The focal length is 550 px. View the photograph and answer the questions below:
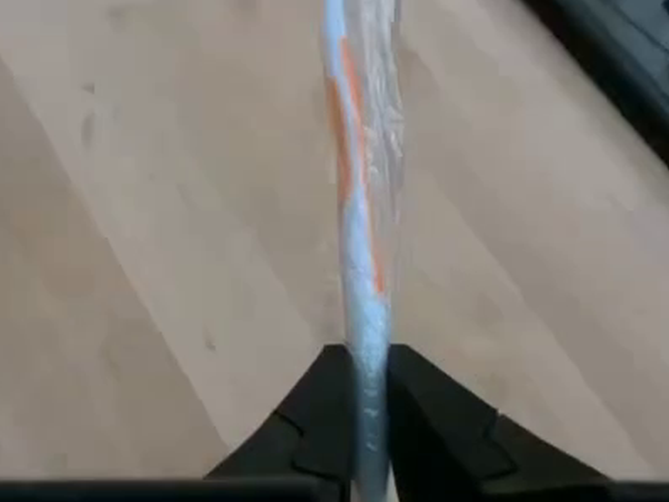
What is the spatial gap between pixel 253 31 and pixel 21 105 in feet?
0.356

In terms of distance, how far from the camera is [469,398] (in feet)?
0.264

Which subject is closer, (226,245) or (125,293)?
(125,293)

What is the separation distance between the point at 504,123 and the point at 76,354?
238mm

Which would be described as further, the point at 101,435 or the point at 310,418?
the point at 101,435

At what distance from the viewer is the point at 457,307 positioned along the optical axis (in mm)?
227

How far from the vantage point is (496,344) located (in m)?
0.227

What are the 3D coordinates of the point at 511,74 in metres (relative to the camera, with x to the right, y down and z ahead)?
(0.101, -0.100, 0.320)

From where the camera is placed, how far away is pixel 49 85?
0.196 m

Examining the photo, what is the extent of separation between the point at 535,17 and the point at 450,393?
344 millimetres

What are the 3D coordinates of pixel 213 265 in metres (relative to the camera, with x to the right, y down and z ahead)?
(-0.043, 0.005, 0.191)

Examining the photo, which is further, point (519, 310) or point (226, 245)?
point (519, 310)

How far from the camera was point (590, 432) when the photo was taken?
0.743 ft

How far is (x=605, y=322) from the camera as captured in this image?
26.0cm

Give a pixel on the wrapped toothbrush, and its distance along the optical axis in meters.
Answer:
(364, 364), 0.097 meters

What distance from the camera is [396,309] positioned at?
21.4 cm

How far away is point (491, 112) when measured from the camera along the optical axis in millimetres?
297

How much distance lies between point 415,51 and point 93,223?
0.193 metres
